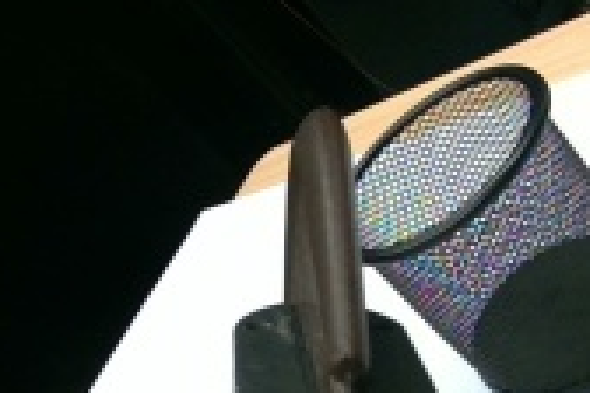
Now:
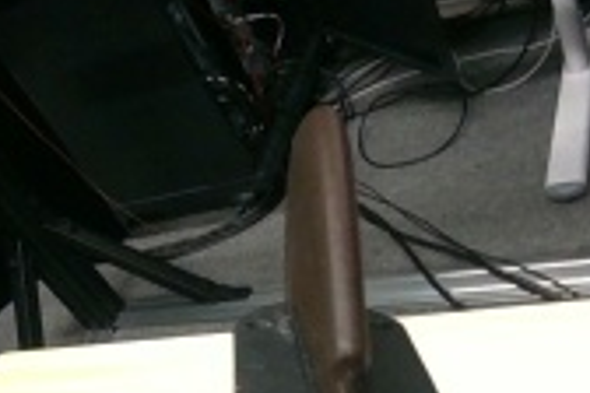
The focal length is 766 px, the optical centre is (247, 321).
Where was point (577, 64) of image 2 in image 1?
out of view
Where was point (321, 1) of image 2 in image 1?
out of view
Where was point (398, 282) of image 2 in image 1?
out of view
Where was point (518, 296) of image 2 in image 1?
out of view
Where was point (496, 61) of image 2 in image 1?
out of view
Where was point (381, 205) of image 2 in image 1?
out of view
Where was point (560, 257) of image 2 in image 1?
out of view
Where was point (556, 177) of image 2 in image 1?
out of view
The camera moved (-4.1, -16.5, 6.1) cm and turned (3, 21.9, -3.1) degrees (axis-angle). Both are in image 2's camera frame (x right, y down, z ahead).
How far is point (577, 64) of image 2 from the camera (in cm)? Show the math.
Same point in image 1: out of view, so can't triangulate
Estimated depth ≈ 151.1 cm
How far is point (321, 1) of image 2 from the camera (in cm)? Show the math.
Same point in image 1: out of view, so can't triangulate
Estimated depth ≈ 189.1 cm
